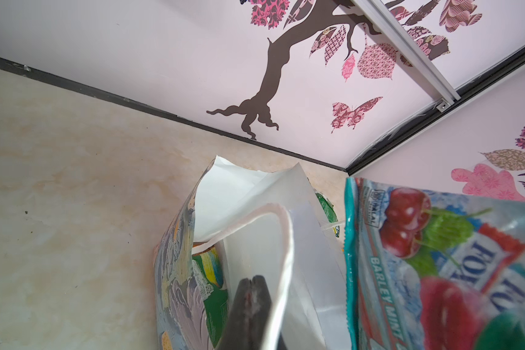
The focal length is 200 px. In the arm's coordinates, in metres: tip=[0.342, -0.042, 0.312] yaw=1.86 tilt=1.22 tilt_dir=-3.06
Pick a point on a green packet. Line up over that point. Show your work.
Green packet: at (211, 285)
Where the gripper would land: (143, 338)
Error right in the picture: about 0.075 m
Error up in the picture: about 0.061 m
Picture right, in the arm's axes = (cos(yaw), sin(yaw)) = (cos(1.86), sin(1.86)) = (-0.285, 0.958)
Picture up, in the arm's axes = (-sin(yaw), cos(yaw)) = (-0.958, -0.285)
Move = error right * picture right + error up * picture up = 0.075 * (-0.285, 0.958) + 0.061 * (-0.958, -0.285) = (-0.080, 0.054) m
New position = tip + move = (0.342, -0.042) + (-0.080, 0.054) = (0.262, 0.012) m
Distance to move = sqrt((-0.080)^2 + 0.054^2) = 0.097 m
Lined up before the move (within 0.02 m)? 0.097 >= 0.02, so no
